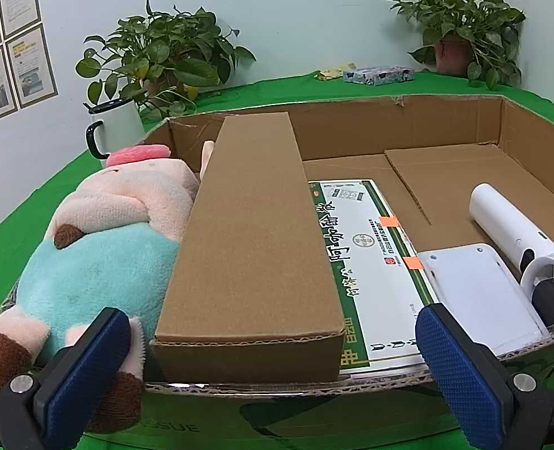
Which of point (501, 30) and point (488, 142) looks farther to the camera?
point (501, 30)

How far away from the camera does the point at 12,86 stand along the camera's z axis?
896 millimetres

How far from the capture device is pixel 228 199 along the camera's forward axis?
0.144 metres

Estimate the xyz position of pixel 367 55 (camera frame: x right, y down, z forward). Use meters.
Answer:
(0.282, -0.520, 0.950)

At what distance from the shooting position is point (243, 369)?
3.53 inches

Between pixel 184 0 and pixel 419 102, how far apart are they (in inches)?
33.50

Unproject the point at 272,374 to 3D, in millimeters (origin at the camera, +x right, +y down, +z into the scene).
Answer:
(-1, 42, 91)

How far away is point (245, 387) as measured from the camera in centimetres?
9.3

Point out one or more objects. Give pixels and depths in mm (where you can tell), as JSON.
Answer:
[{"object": "green-and-white printed box", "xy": [360, 263]}, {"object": "long brown carton", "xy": [253, 246], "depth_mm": 117}, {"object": "small tissue pack", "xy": [378, 76]}, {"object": "plush pig", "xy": [102, 256]}, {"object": "white hair dryer", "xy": [545, 251]}, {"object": "low open cardboard tray", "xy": [439, 120]}]

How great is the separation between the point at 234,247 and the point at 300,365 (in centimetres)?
4.6

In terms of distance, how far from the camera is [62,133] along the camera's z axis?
3.305ft

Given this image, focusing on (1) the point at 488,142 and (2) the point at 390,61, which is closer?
(1) the point at 488,142

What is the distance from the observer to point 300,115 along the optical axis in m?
0.330

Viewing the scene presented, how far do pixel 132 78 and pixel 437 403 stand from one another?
32.93 inches

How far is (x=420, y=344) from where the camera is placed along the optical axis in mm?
94

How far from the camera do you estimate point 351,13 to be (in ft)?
2.876

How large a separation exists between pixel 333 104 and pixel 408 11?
2.680ft

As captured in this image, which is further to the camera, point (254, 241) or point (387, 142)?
point (387, 142)
